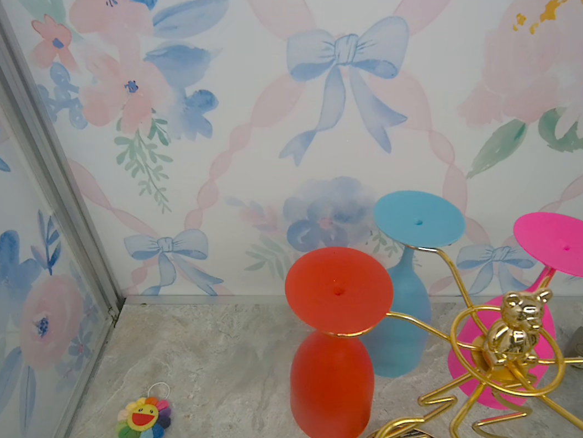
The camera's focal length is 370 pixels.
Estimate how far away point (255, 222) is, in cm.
60.2
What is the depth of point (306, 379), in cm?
32.2
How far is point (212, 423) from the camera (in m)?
0.514
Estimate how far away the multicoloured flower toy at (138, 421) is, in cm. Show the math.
Actual size ≈ 6.8 cm
Opposite edges: (118, 421), (170, 421)
Apparent size = 170 - 118 = 52 px
Distance = focal length · actual size / apparent size = 370 · 6.8 / 52 = 48.4 cm
